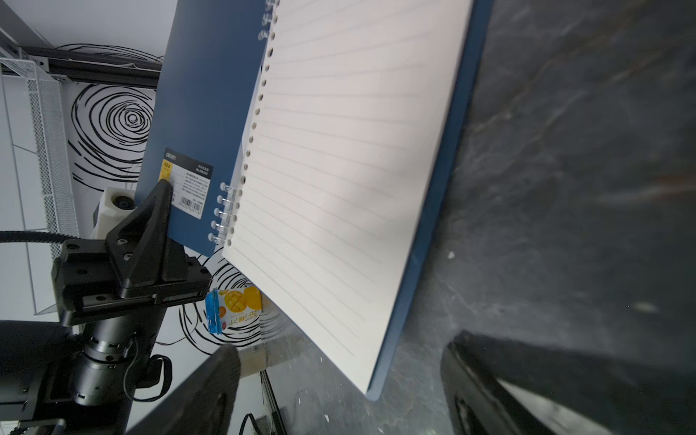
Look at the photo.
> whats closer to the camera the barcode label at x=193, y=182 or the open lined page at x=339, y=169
The open lined page.
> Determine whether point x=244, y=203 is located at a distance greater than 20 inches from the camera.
No.
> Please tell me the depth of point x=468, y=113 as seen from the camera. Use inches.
3.1 inches.
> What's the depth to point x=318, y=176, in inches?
5.4 inches.
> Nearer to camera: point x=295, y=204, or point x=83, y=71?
Point x=295, y=204.
